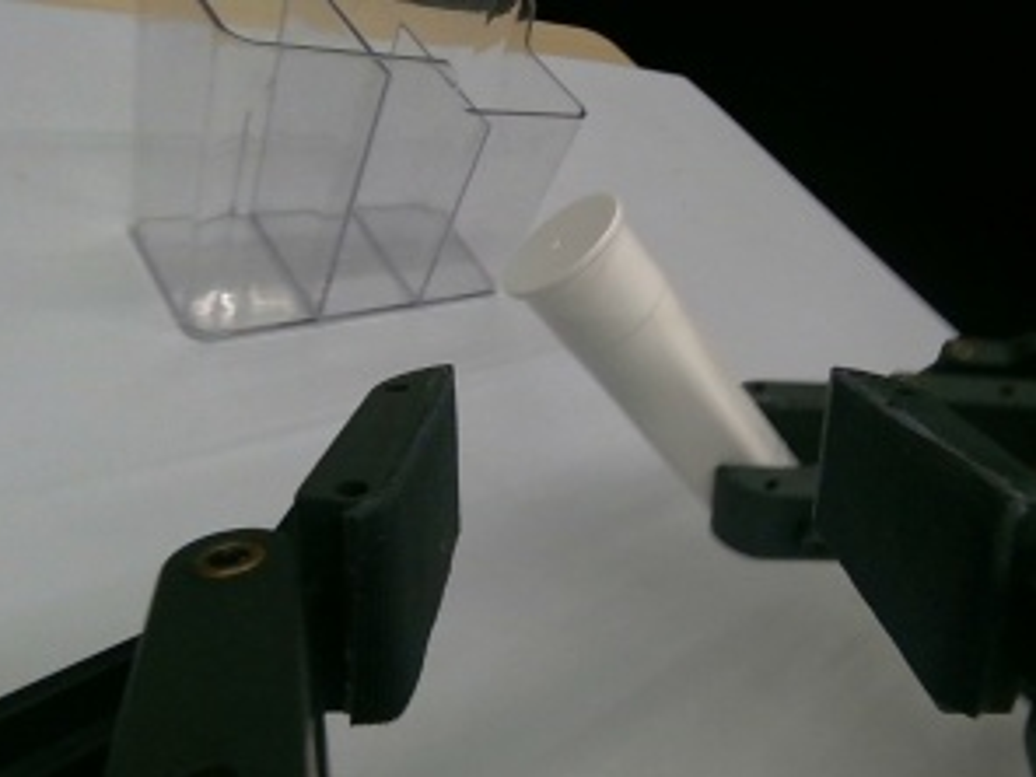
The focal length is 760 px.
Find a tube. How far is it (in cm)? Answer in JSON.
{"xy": [642, 351], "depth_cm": 14.8}
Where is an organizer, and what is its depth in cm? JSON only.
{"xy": [355, 166], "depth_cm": 22.1}
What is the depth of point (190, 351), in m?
0.237
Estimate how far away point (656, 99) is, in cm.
54.1
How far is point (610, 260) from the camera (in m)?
0.136
